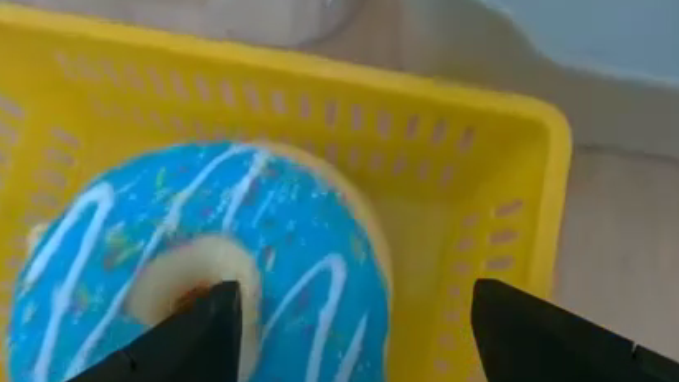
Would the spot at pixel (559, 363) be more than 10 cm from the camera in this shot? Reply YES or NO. NO.
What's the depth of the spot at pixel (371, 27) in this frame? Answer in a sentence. The estimated depth of the spot at pixel (371, 27) from the camera is 19.0 cm.
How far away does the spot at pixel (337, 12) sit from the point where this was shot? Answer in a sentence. Looking through the camera, the spot at pixel (337, 12) is about 19.2 cm away.
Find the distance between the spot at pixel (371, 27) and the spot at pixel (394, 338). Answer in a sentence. The real-world distance between the spot at pixel (371, 27) and the spot at pixel (394, 338) is approximately 10.6 cm.
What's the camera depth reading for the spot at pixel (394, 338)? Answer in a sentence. The camera depth at the spot at pixel (394, 338) is 16.5 cm.
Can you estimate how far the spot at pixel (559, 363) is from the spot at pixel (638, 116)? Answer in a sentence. As the crow flies, the spot at pixel (638, 116) to the spot at pixel (559, 363) is 10.0 cm.
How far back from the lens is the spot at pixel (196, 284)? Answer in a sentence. From the viewpoint of this photo, the spot at pixel (196, 284) is 10.8 cm away.
